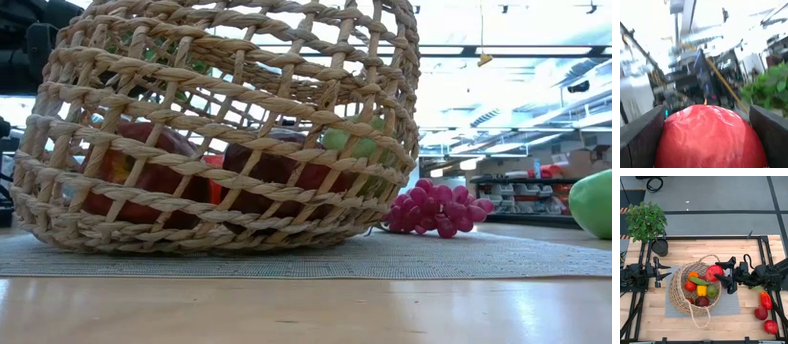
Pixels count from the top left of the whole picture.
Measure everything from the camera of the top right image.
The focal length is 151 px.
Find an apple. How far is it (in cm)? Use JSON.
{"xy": [707, 137], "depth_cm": 8.1}
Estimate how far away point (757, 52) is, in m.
4.570
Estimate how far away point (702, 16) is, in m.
4.218
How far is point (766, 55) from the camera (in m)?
4.483
